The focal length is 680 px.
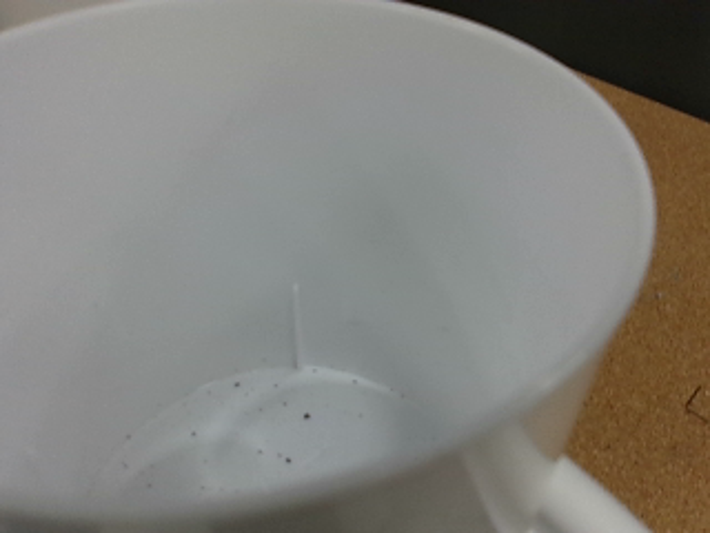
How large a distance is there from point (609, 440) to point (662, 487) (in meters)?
0.03

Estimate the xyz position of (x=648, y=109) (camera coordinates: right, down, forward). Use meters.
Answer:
(0.254, -0.140, 0.614)

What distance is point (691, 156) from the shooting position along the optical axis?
0.56 m

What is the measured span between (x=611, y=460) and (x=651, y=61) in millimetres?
420

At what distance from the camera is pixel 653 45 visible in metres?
0.62

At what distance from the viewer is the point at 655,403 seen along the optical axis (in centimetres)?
37.5

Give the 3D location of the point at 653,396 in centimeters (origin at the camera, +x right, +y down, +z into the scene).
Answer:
(15.9, 7.2, 37.8)

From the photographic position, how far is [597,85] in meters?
0.65

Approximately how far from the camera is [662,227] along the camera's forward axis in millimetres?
490

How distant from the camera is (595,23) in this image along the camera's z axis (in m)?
0.64

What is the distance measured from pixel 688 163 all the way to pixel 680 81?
0.11 metres

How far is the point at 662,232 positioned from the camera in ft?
1.59

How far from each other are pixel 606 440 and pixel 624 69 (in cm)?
41.6

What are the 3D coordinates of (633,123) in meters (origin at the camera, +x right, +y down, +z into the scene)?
(0.233, -0.124, 0.596)

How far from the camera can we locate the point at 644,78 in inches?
25.04

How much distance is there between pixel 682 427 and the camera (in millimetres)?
364
